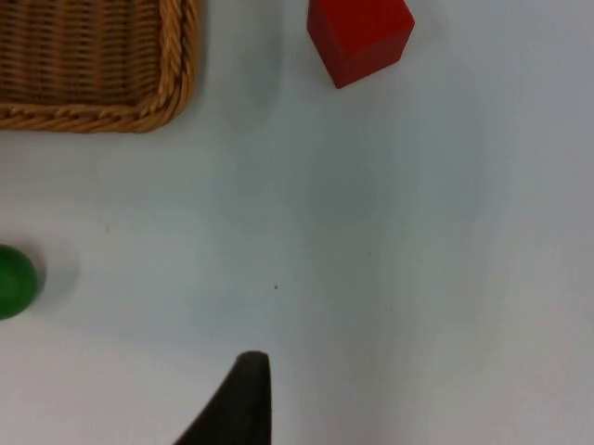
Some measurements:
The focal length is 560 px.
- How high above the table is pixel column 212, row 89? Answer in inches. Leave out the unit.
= 0.0
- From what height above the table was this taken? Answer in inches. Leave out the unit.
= 13.8
